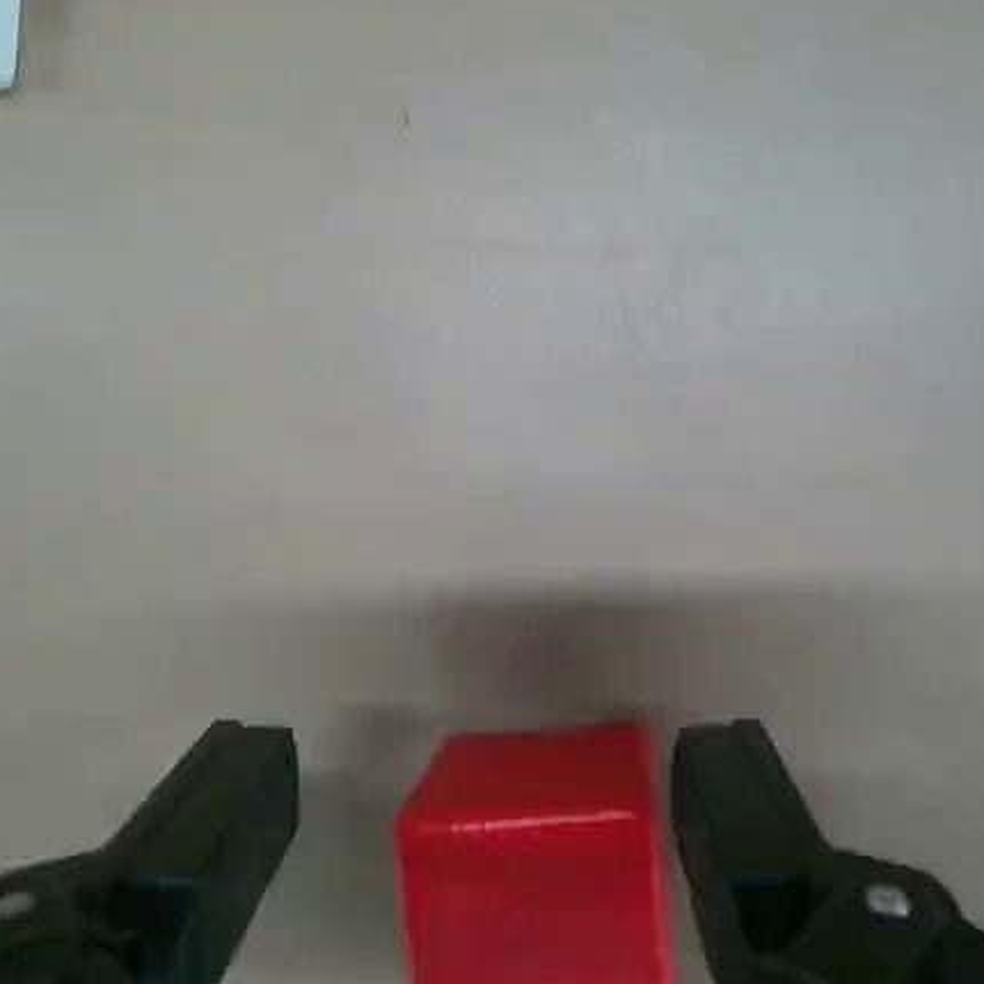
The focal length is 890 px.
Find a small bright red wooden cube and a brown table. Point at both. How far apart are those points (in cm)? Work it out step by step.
Small bright red wooden cube: at (534, 854), depth ~ 15.0 cm
Brown table: at (721, 314), depth ~ 20.2 cm
Difference across the image ~ 10.9 cm
Depth difference = 20.2 - 15.0 = 5.2 cm
Distance = sqrt(difference across the image**2 + depth difference**2) = sqrt(10.9**2 + 5.2**2) = 12.1 cm
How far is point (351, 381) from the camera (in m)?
0.208
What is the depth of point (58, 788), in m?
0.214
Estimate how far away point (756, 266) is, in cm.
20.1
